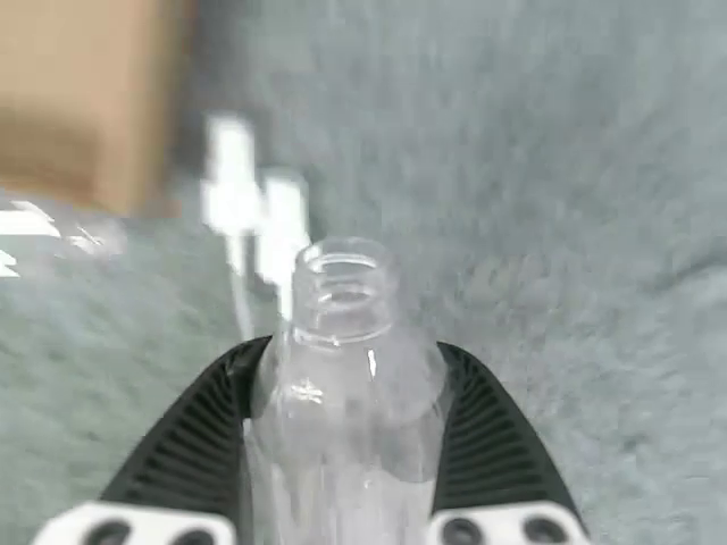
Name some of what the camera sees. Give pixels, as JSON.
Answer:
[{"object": "clear bottle", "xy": [341, 307]}]

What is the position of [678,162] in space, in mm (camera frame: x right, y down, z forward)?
(141, -51, 237)

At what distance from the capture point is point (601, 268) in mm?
246

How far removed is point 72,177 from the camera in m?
0.206

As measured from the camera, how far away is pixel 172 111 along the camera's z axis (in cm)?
20.6

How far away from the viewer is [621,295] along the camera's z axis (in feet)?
0.822

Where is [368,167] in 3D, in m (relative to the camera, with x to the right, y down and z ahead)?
(-0.002, -0.046, 0.220)

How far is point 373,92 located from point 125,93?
0.098 meters

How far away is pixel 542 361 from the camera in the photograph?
25.6cm

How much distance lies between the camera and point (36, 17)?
195 millimetres

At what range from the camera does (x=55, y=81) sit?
0.201 metres

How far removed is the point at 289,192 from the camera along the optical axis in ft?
0.716

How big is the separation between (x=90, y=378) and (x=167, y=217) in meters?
0.080

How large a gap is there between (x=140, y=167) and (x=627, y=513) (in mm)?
302

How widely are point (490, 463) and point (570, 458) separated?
0.209m
